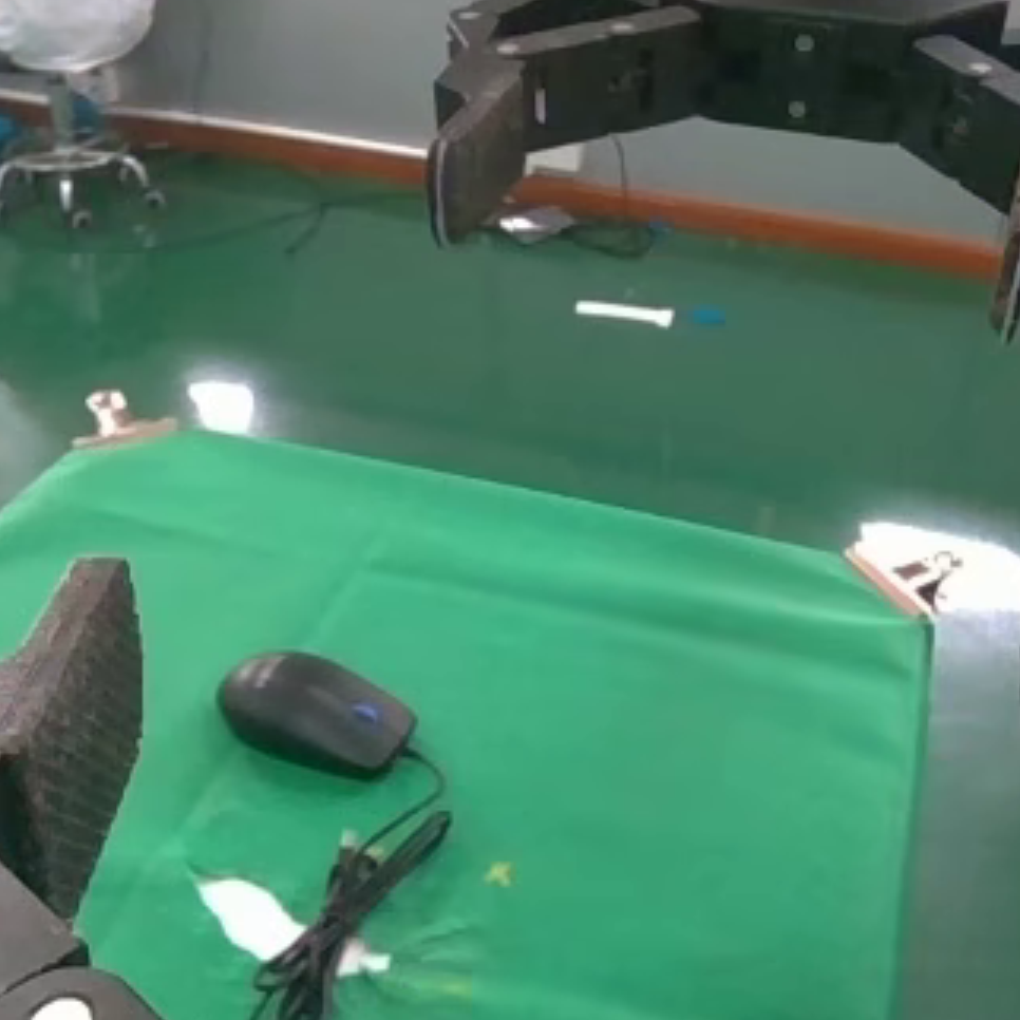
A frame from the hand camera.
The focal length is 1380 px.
1. Edge to edge, how wide is the mouse? [centimetres] Number only.
5
